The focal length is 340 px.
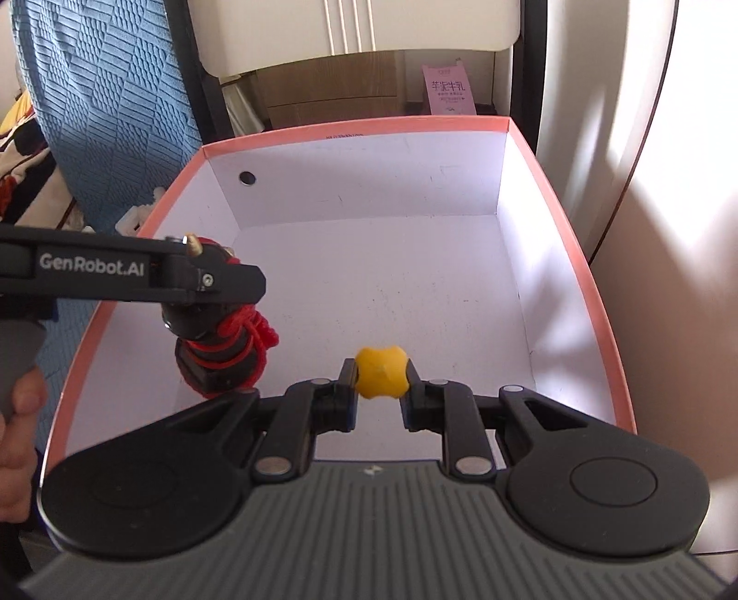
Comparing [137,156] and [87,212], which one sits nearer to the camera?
[137,156]

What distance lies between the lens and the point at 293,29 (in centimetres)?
22.4

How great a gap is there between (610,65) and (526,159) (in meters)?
0.202

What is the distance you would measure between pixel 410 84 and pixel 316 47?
36.09 inches

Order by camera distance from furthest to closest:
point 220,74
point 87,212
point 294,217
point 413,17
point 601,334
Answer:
1. point 87,212
2. point 294,217
3. point 220,74
4. point 413,17
5. point 601,334

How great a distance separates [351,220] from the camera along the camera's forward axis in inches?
13.90

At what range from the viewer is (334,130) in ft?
0.934

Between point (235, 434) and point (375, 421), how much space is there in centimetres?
16.3

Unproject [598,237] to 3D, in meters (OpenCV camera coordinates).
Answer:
(0.279, -0.063, 0.360)

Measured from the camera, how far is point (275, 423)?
70mm

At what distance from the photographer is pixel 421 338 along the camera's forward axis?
10.34 inches

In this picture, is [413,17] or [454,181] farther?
[454,181]

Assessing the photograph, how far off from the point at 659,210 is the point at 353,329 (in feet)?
1.022

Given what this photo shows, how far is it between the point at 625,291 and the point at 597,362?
0.748 feet

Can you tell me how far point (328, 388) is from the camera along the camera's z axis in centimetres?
9.5

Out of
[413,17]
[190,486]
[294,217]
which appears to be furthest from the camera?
[294,217]

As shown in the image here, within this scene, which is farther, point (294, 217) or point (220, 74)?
point (294, 217)

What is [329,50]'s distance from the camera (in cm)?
24.0

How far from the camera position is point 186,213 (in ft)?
0.857

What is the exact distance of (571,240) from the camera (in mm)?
184

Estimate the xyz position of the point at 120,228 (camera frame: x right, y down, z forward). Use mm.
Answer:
(-362, -83, 380)

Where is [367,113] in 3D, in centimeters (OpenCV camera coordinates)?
(-2.5, -49.8, 89.0)

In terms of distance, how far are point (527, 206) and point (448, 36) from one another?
157mm
